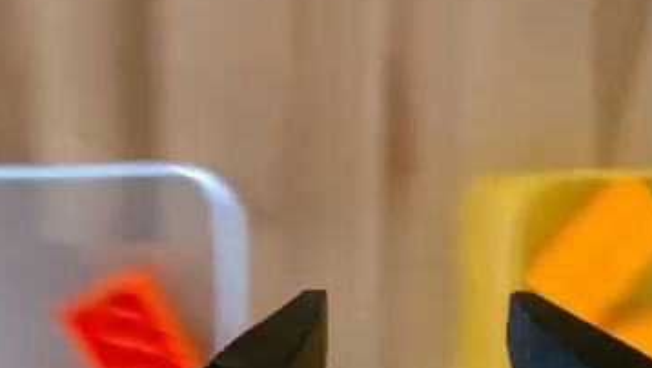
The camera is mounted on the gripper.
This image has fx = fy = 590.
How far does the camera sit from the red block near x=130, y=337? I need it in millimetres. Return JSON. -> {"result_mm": 229}
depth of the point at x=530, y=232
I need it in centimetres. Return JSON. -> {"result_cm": 26.7}
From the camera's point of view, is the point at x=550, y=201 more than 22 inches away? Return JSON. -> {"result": false}
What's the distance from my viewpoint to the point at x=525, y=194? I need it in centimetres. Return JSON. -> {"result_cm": 26.5}
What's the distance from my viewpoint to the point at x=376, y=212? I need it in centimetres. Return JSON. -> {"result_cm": 25.8}
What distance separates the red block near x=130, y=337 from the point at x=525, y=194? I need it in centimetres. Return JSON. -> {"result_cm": 17.9}
